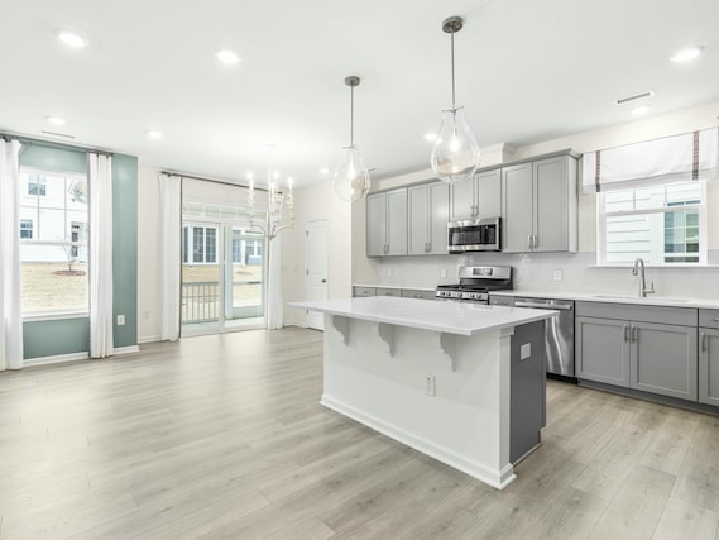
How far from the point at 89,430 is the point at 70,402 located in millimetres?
795

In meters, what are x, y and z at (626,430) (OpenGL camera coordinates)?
(1.99, -1.20, -2.82)

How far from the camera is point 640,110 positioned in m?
3.70

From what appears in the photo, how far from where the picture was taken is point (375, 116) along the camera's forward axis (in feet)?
12.9

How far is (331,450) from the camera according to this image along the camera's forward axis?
250 cm

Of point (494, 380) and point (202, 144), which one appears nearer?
point (494, 380)

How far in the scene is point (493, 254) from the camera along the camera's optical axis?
16.8 ft

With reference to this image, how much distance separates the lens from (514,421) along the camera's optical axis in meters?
2.27

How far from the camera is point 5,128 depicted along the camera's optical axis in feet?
13.8

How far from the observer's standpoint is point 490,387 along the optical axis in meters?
2.15

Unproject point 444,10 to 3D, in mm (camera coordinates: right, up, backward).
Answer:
(515, 1575, -2286)

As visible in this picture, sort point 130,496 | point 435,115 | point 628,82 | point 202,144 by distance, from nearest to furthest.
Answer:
point 130,496 → point 628,82 → point 435,115 → point 202,144

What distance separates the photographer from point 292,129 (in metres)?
4.27

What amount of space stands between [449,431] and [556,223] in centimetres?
294

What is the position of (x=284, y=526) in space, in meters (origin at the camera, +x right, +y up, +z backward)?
(-0.35, -1.21, -1.76)

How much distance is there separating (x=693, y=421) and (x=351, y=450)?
2.73 metres

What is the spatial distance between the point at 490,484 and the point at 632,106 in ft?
12.0

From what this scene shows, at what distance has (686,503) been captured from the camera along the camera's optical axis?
195 centimetres

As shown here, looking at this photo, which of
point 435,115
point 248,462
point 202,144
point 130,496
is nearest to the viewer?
point 130,496

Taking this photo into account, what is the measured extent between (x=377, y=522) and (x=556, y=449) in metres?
1.42

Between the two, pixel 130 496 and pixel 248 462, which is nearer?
pixel 130 496

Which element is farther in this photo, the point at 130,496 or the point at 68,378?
the point at 68,378

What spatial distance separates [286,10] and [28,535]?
9.96ft
